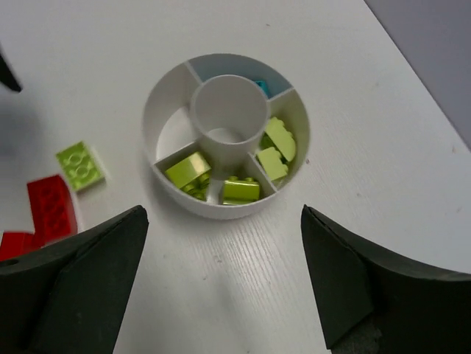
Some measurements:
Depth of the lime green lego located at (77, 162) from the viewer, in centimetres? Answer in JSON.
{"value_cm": 30}

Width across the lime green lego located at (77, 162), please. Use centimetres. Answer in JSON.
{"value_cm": 3}

